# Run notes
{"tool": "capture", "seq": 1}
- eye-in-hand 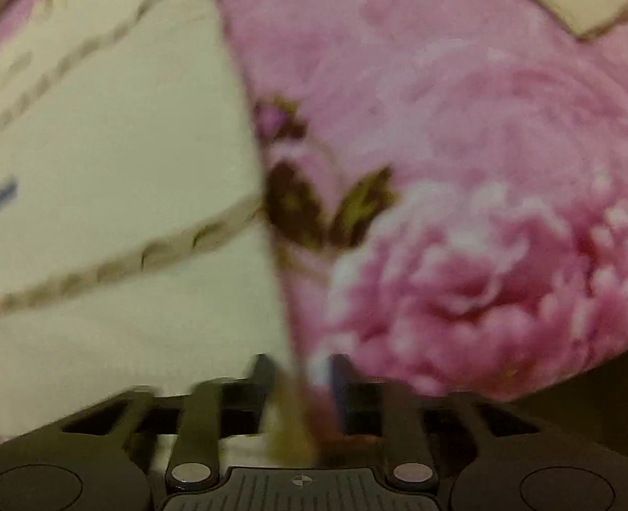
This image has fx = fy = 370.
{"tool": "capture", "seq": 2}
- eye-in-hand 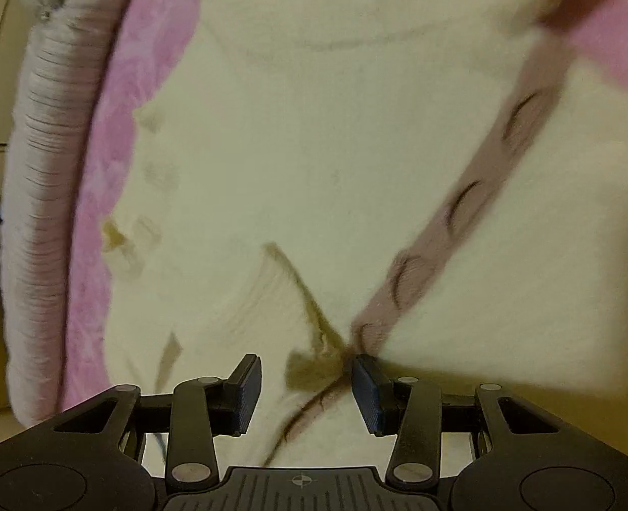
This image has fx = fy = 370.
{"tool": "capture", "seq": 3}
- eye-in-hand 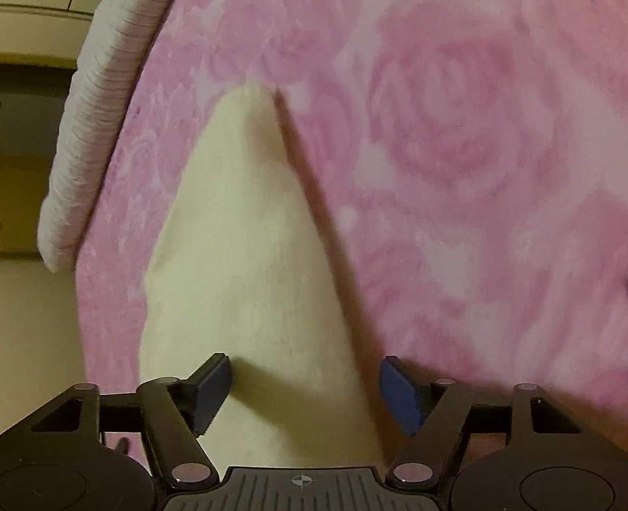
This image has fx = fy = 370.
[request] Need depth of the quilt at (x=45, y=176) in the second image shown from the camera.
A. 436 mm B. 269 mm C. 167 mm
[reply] A.
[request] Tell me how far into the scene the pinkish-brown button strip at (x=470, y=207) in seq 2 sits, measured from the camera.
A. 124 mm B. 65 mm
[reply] A.
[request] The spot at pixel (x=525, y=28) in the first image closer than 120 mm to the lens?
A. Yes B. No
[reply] B.
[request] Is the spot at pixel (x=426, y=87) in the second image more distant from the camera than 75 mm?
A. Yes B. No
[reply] A.
